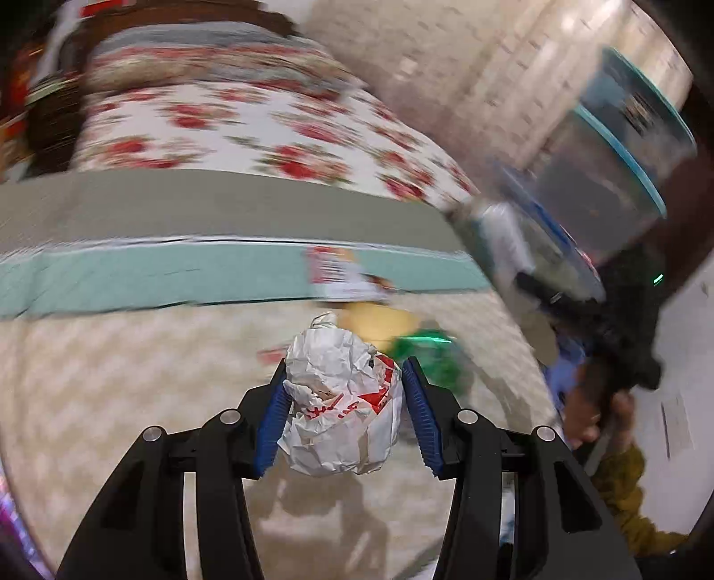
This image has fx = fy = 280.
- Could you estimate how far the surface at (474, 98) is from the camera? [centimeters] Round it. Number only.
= 98
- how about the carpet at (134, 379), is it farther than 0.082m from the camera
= Yes.
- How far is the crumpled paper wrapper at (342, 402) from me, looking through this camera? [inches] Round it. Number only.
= 4
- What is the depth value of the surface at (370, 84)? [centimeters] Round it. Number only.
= 131
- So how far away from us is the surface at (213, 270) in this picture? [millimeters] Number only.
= 243
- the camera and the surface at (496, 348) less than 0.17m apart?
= No.
